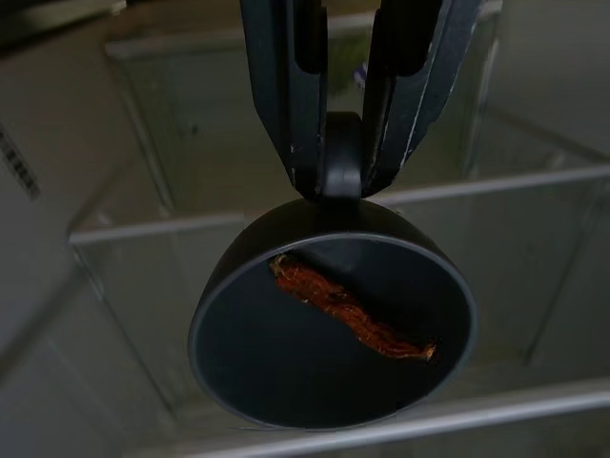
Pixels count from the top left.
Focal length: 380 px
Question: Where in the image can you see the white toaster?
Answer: not in frame

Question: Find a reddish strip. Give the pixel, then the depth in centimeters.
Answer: (347, 310), 16.1 centimeters

